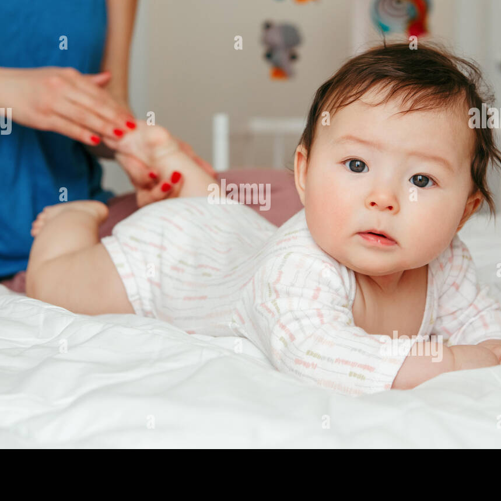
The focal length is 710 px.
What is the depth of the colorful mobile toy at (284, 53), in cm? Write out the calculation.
Edge pixels: (281, 22), (281, 79)
True size ≈ 19.3 cm
Size in pixels = 79 − 22 = 57 px
Depth = focal length × true size ÷ size in pixels = 710 × 19.3 ÷ 57 = 240.4 cm
